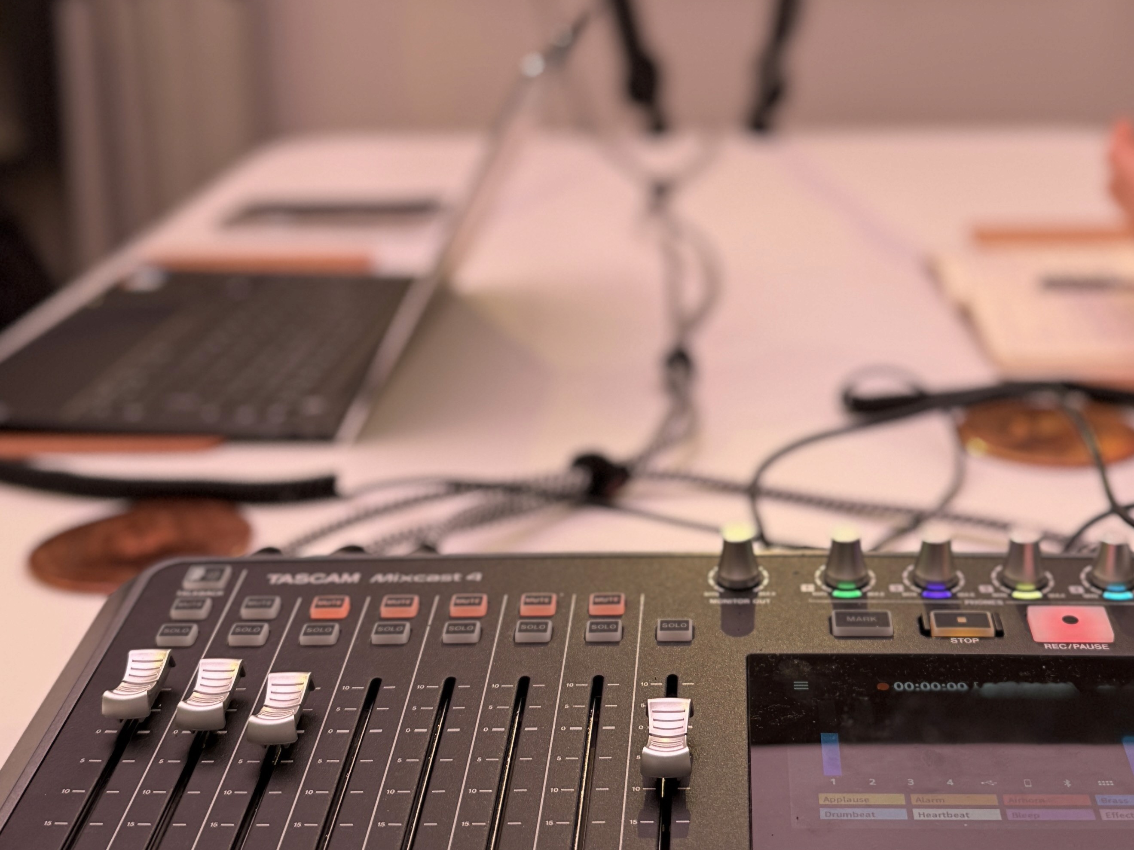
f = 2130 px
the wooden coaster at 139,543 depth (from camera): 30.6 inches.
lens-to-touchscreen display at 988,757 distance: 22.6 inches.
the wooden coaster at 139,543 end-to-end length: 3.2 inches.
